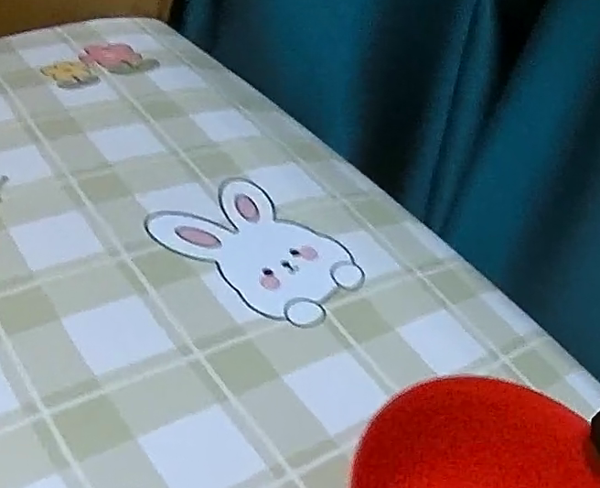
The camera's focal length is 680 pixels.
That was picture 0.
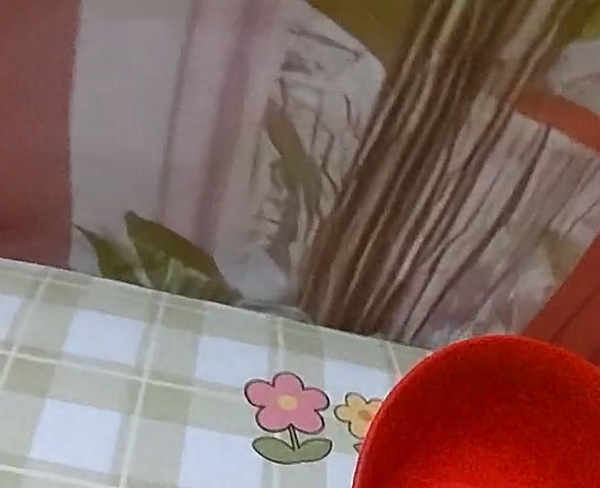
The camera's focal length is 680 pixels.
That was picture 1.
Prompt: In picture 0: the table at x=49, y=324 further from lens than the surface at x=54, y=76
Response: No.

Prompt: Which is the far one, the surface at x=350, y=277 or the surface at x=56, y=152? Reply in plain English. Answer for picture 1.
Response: The surface at x=350, y=277 is the more distant one.

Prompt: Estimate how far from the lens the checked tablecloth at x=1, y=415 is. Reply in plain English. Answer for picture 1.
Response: Somewhere near 10.7 inches.

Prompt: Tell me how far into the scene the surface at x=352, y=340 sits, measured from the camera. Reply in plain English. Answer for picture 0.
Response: Close to 11.8 inches.

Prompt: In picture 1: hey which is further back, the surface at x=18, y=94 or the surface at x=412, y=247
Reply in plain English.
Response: My answer is the surface at x=412, y=247.

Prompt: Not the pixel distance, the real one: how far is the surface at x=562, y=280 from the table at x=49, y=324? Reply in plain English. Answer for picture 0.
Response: approx 10.5 inches

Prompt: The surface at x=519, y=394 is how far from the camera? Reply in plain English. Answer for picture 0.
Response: I'd say 8.3 inches.

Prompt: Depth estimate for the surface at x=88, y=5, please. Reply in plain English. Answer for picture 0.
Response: Roughly 19.6 inches.

